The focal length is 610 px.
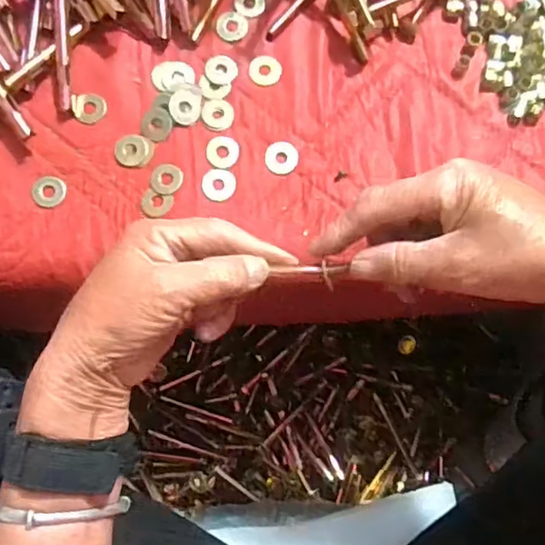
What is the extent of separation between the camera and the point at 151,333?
301 mm

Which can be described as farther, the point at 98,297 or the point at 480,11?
the point at 480,11

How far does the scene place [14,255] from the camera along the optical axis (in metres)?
0.40

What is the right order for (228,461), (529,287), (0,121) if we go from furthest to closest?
(228,461), (0,121), (529,287)

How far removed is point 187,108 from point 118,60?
0.193 ft

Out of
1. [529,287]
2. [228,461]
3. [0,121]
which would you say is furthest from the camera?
[228,461]

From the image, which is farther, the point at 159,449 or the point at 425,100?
the point at 159,449

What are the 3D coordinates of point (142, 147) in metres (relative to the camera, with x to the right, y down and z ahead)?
(-0.088, -0.084, 0.416)

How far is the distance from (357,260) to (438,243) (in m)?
0.04

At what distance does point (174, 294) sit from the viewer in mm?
297

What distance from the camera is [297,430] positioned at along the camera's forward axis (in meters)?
0.62

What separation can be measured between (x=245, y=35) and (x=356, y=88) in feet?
0.28

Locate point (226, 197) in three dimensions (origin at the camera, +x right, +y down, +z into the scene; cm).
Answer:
(-3.1, -5.0, 41.0)

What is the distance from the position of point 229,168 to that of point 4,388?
0.20 metres

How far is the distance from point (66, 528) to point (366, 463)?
0.40 m

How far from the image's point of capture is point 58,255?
0.40 metres

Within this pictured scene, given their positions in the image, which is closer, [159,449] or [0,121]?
[0,121]

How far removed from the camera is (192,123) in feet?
1.38

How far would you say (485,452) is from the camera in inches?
29.11

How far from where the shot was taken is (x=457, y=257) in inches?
11.41

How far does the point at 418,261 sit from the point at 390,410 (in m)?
0.38

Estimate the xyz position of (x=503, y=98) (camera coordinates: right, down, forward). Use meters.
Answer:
(0.160, -0.119, 0.425)

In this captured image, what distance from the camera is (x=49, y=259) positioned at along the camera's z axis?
40.2 centimetres
